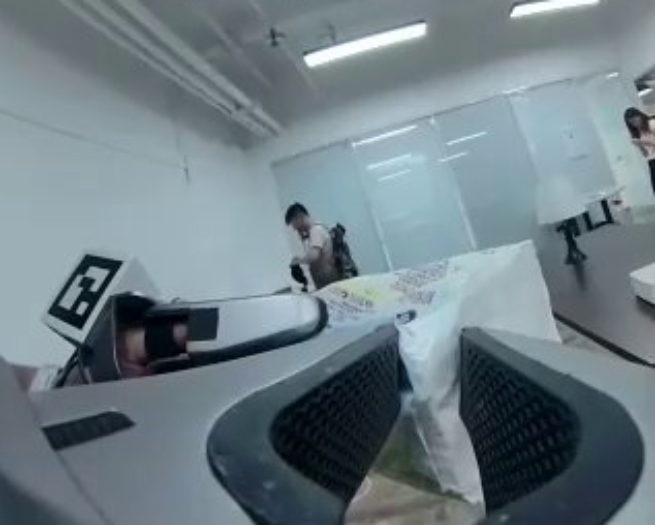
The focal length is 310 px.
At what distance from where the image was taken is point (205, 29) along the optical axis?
2720 mm

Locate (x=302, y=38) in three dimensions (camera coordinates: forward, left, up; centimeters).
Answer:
(303.5, 43.4, 247.0)

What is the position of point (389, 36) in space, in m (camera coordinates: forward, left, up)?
(2.250, -0.442, 1.976)

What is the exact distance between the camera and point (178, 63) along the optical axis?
6.562ft

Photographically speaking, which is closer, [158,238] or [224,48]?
[158,238]

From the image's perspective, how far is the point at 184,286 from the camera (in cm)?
244.4

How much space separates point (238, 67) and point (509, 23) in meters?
3.67

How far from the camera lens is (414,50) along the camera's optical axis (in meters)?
3.28

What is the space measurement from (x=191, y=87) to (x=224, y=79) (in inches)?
11.02

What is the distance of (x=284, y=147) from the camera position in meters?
3.84

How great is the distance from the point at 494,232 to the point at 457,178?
80.6 cm

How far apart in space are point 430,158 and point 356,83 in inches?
53.86

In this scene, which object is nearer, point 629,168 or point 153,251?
point 153,251

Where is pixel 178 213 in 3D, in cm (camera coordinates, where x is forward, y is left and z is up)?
(255.3, 120.8, 33.9)

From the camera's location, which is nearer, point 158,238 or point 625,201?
point 158,238

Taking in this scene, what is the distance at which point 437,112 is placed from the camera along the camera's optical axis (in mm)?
3327

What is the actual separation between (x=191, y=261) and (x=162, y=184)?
0.62 metres

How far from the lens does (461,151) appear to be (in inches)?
130.84

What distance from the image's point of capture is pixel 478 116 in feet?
10.52

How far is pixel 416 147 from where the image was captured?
3.46m

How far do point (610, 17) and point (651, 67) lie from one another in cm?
107.8
